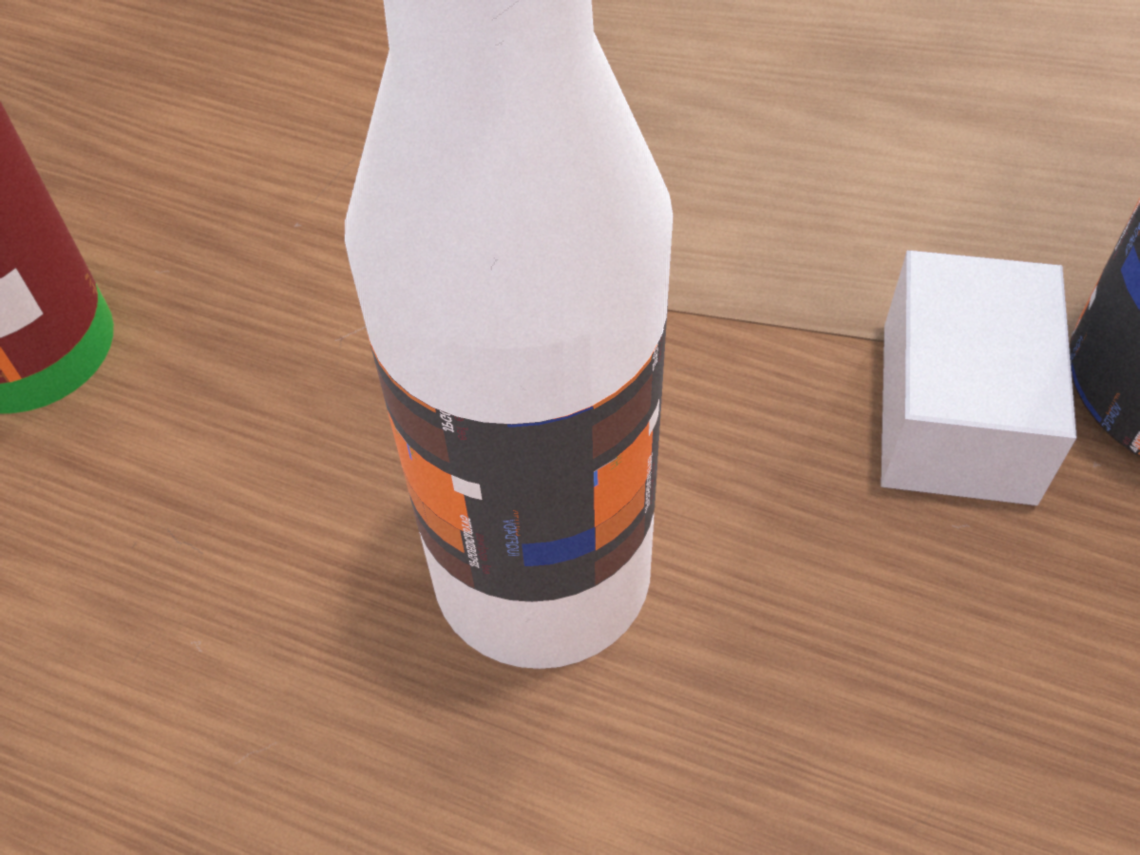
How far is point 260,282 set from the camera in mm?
401

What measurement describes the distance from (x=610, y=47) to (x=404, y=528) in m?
0.21

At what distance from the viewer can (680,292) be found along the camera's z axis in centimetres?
39.3

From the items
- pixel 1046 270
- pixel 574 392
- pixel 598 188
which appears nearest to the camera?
pixel 598 188

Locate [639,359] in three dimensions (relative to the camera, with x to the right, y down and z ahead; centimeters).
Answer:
(1.3, -1.3, 23.3)

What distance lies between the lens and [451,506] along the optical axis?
0.862 feet

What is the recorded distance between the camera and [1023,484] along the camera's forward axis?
0.34m

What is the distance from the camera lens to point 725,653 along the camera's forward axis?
32.6cm

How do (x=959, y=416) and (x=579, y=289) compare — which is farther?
(x=959, y=416)

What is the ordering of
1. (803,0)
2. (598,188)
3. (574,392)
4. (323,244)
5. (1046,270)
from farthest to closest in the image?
(803,0), (323,244), (1046,270), (574,392), (598,188)

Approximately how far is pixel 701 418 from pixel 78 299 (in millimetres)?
187

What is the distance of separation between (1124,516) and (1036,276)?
7.1cm

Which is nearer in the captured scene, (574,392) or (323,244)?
(574,392)

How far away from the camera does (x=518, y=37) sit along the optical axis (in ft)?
0.57

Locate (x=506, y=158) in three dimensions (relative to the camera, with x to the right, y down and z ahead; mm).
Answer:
(-10, -41, 190)

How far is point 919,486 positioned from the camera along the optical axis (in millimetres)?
347

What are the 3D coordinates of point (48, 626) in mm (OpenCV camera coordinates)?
(-141, 54, 335)

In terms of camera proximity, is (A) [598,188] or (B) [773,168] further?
(B) [773,168]

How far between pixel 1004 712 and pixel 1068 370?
9.1cm

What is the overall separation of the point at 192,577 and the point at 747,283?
0.19 meters

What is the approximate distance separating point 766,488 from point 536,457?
131 mm

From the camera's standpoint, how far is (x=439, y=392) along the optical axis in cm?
22.6

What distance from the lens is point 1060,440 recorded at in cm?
31.9
